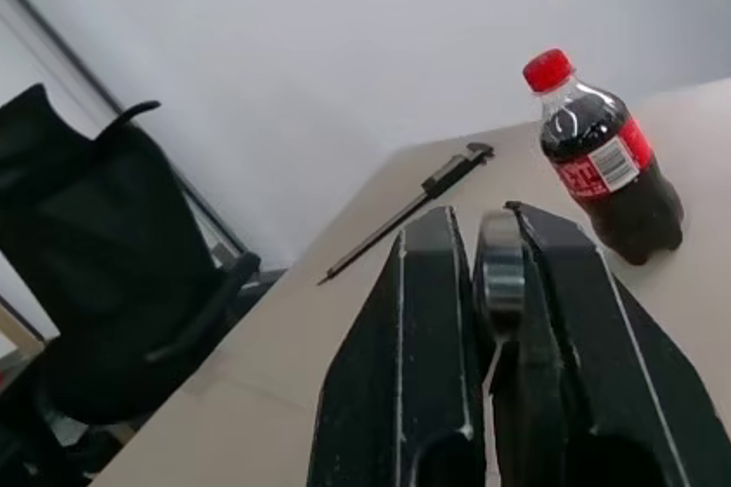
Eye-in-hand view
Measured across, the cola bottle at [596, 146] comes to 56mm.
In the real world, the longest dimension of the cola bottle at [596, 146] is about 145mm.
